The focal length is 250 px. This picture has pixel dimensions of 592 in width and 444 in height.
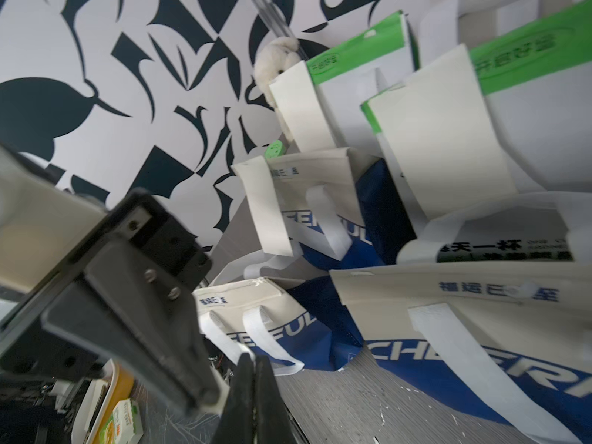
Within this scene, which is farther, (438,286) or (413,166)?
(413,166)

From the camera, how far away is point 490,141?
0.689ft

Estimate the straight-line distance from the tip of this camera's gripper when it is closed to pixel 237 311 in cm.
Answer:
21.4

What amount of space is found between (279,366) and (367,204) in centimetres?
23.3

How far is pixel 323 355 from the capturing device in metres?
0.357

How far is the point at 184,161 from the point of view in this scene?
703 mm

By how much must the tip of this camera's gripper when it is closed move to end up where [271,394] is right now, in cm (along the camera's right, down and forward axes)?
(0.5, -0.6, -2.4)

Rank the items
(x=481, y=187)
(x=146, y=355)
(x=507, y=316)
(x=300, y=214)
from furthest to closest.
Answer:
(x=300, y=214) > (x=481, y=187) > (x=507, y=316) > (x=146, y=355)

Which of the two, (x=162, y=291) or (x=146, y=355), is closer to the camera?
(x=146, y=355)

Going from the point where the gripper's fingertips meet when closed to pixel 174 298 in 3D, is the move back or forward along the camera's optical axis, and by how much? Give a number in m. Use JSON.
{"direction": "forward", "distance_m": 0.045}

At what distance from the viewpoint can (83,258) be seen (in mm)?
113

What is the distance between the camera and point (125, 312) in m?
0.100

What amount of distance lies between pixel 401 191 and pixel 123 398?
92.9 centimetres

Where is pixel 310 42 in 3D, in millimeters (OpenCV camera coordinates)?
(36, -481, 732)

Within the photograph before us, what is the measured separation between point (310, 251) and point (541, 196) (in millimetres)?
264

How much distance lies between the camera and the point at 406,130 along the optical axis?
0.234 m

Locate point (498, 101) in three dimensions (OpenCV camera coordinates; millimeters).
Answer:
(142, -80, 200)

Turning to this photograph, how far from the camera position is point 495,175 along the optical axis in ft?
0.730

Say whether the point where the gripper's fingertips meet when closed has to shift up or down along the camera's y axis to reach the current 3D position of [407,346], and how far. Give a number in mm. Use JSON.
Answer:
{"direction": "down", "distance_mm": 47}

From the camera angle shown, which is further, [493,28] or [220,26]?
[220,26]

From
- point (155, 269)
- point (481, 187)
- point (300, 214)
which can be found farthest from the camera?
point (300, 214)

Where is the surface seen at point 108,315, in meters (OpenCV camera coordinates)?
(-0.084, 0.039, 0.101)

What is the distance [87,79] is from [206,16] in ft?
1.075

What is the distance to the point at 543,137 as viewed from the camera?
0.204 metres

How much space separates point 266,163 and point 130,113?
49.9 cm

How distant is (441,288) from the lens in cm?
17.0

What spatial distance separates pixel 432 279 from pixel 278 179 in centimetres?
21.4
